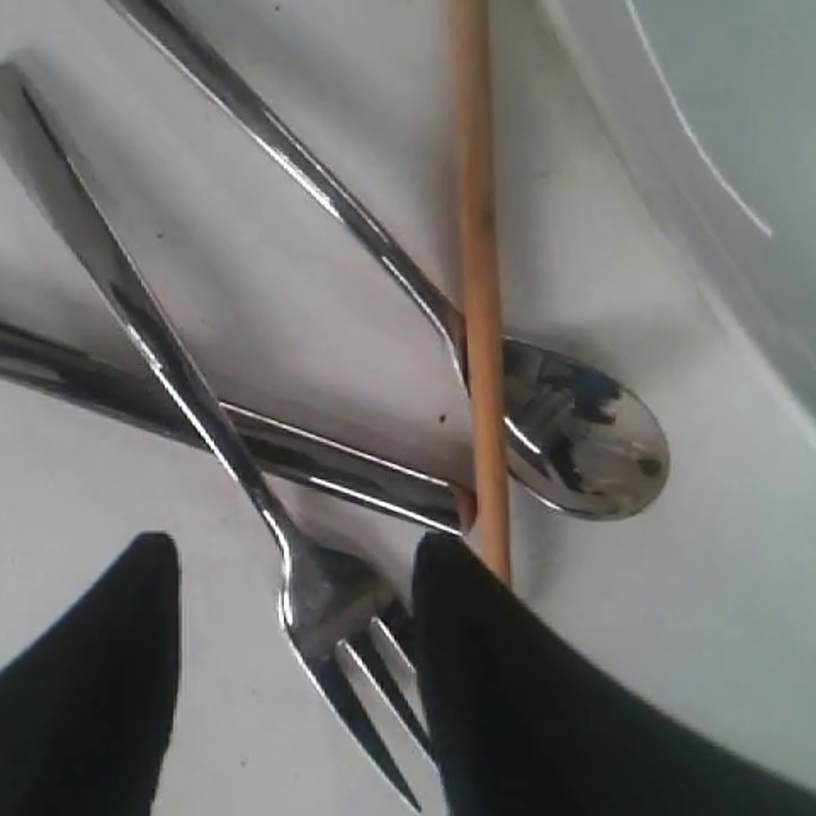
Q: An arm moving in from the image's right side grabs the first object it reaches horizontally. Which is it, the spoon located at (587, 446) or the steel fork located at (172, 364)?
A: the spoon
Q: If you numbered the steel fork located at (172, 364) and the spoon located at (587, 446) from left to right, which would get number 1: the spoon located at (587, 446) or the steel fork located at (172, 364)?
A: the steel fork
